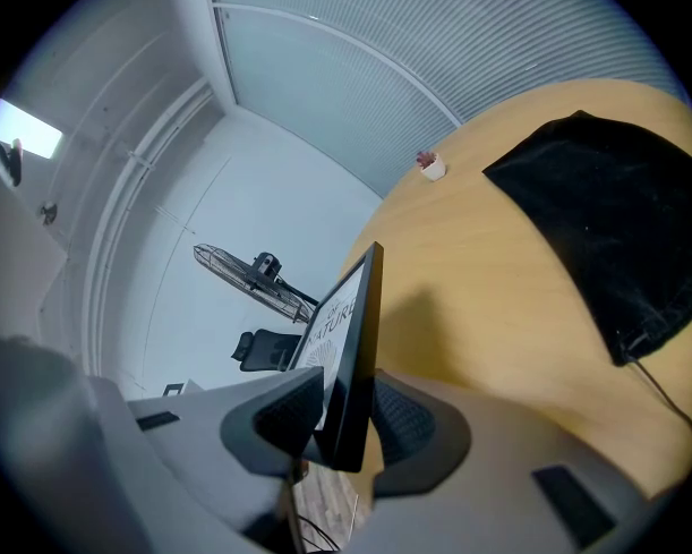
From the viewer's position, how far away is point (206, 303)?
1555 mm

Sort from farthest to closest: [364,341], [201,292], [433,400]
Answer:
[201,292] → [364,341] → [433,400]

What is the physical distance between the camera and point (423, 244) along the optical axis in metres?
0.319

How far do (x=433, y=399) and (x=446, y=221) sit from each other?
1.036ft

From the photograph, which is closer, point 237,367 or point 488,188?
point 488,188

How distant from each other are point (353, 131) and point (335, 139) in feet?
0.798

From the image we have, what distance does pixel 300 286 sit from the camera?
180.5cm

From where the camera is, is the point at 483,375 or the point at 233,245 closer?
the point at 483,375

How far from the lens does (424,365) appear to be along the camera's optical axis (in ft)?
0.592

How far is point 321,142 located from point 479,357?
1.852 m

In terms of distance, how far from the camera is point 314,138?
135.5 cm

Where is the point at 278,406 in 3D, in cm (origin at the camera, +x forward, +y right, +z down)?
(5.9, -2.9, 5.4)

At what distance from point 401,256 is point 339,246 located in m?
1.517

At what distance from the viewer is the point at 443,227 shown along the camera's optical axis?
0.949ft

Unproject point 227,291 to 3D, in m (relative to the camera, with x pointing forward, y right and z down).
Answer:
(1.611, -1.269, 0.149)

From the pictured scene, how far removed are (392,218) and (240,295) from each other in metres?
1.739

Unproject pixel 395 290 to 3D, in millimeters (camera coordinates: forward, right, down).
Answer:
(313, 93, 25)

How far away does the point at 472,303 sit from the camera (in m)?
0.171

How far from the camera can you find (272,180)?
1.577m

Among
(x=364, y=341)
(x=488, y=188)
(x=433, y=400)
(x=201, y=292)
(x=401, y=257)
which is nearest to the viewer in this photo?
(x=433, y=400)

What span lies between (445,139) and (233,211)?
1855 mm

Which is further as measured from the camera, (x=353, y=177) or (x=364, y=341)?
(x=353, y=177)

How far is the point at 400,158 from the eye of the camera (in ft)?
3.574
